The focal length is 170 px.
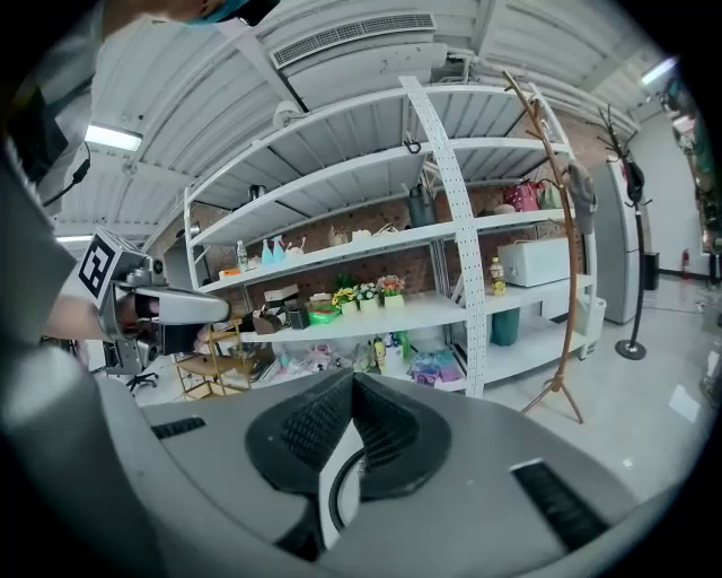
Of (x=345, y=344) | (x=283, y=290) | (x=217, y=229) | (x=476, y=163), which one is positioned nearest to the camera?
(x=476, y=163)

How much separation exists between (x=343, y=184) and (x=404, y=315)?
86.7 cm

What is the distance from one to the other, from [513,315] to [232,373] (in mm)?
2398

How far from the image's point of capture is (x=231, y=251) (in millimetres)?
1785

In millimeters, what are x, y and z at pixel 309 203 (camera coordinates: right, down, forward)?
(-351, -630, 1144)

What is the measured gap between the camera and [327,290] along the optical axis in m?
1.586

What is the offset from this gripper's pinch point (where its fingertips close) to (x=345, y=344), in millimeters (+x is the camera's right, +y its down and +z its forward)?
(-109, 470, 1486)

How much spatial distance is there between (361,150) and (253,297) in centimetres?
184.3

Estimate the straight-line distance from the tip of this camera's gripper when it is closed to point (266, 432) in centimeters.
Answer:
6.8

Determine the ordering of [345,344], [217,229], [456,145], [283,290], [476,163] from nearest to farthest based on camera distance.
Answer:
[456,145] < [476,163] < [217,229] < [283,290] < [345,344]

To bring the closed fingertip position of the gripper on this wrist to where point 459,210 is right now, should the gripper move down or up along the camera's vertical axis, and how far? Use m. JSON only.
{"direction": "up", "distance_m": 0.426}

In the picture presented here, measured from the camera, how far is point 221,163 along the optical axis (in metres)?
1.469

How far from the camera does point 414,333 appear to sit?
4.763 feet

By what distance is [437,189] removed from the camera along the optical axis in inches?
46.49

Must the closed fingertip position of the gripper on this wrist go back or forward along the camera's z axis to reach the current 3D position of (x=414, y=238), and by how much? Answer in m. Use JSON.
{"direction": "forward", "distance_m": 0.644}

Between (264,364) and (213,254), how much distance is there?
1.675 metres

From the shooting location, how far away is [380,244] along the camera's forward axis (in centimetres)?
78.5

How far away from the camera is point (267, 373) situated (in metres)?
1.198

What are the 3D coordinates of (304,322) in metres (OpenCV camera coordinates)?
(-0.328, 0.195, 1.009)

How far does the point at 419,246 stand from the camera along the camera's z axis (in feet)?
4.462

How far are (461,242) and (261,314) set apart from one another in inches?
47.97

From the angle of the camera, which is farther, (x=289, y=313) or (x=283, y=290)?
(x=283, y=290)

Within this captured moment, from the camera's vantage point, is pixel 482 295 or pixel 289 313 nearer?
pixel 482 295

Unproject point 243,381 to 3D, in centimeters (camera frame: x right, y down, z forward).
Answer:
(-101.3, 80.1, 124.1)

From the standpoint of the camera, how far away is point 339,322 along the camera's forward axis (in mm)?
1039

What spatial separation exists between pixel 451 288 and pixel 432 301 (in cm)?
39.5

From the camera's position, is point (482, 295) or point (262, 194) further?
point (262, 194)
